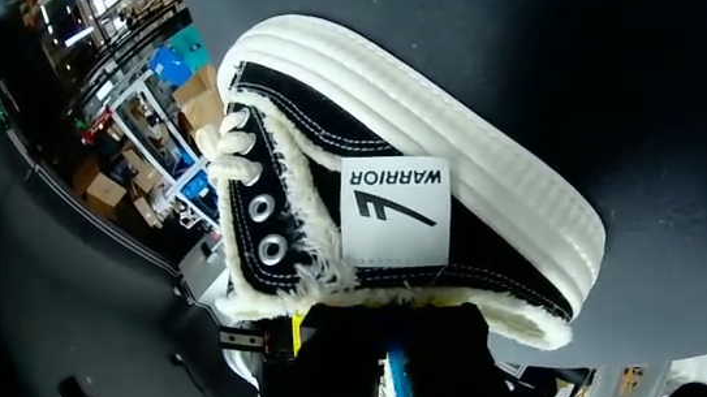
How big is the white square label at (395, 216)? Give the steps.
Physical size ≈ 3.6 cm
Opposite edges: (395, 156), (395, 267)
Apparent size = 267 − 156 = 111 px
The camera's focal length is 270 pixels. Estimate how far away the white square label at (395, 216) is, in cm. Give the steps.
Distance from the camera = focal length × physical size / apparent size = 270 × 3.6 / 111 = 8.8 cm
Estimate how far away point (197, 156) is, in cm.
227.8
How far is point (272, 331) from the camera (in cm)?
16.6
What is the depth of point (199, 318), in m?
2.653
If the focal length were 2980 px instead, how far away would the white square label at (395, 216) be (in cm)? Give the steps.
Distance from the camera = focal length × physical size / apparent size = 2980 × 3.6 / 111 = 96.6 cm
